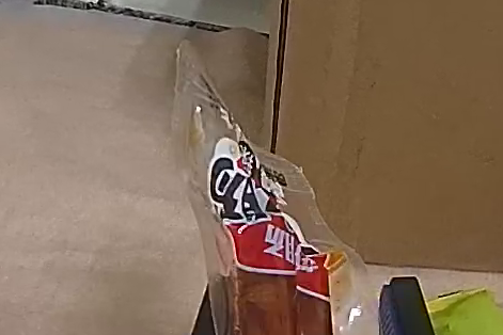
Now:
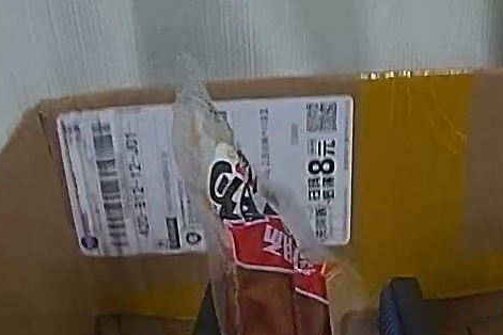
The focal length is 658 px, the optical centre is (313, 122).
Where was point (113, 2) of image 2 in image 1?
out of view
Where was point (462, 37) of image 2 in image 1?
out of view
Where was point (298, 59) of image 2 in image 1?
out of view
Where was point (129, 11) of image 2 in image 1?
out of view
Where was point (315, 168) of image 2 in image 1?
out of view
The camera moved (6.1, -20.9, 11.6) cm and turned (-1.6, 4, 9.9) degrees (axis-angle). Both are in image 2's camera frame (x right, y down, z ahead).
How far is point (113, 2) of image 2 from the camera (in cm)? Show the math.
Match in image 1: out of view, so can't triangulate
Estimated depth ≈ 24.4 cm
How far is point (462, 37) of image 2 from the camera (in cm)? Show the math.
Match in image 1: out of view, so can't triangulate
Estimated depth ≈ 30.9 cm
